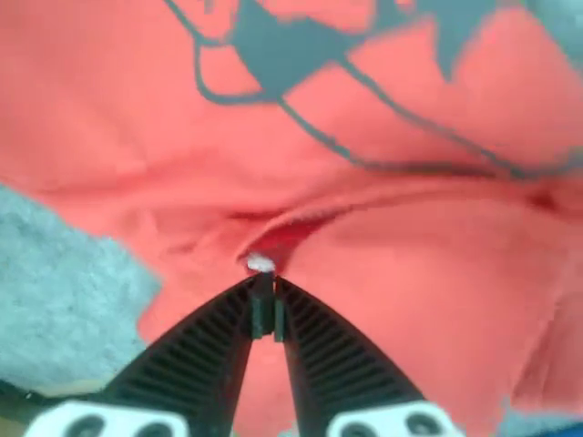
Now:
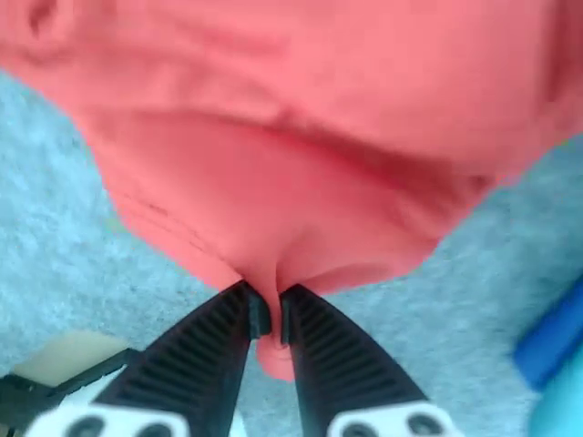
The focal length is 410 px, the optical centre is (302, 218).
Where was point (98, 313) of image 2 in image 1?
[108, 370]
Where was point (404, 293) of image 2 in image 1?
hidden
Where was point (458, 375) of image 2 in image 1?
out of view
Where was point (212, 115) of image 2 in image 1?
hidden
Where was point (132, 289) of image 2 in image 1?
hidden
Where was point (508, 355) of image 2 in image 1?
out of view
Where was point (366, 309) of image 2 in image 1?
hidden
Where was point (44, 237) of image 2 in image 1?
[79, 317]
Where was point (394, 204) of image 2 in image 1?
hidden
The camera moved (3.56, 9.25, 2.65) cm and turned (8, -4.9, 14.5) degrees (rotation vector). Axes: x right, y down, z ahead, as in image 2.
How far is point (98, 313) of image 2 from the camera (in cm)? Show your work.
Match in image 1: (108, 370)
Lens distortion: small
With the camera's turn undone = (108, 370) rotated by (-8, 4.9, -14.5) degrees = (189, 475)
Shift in y = 475 − 313 = 162 px
Pixels from centre = 475 − 218 = 257 px
Depth = (focal length × move down − pixels from centre × move ahead) / shift = (410 × 9.25 − 257 × 2.65) / 162 = (3792.5 − 681.05) / 162 = 3111.45 / 162 = 19.2 cm
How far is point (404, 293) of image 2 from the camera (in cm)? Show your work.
Match in image 1: hidden, so can't triangulate
Depth by eye ≈ 17.7 cm
